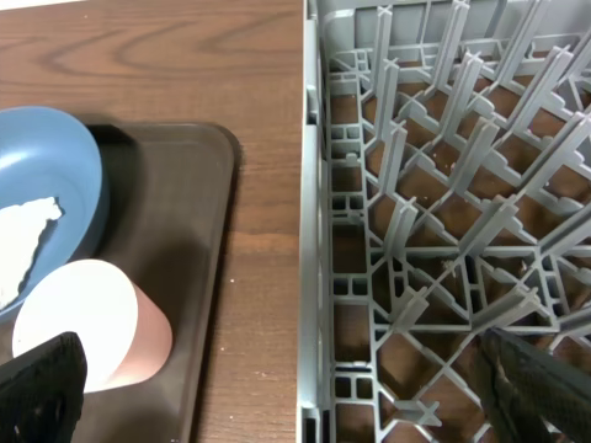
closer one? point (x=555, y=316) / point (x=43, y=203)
point (x=555, y=316)

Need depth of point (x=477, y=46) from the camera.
approx. 14.6 inches

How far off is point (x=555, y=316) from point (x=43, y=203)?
approx. 16.2 inches

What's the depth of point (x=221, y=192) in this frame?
approx. 13.6 inches

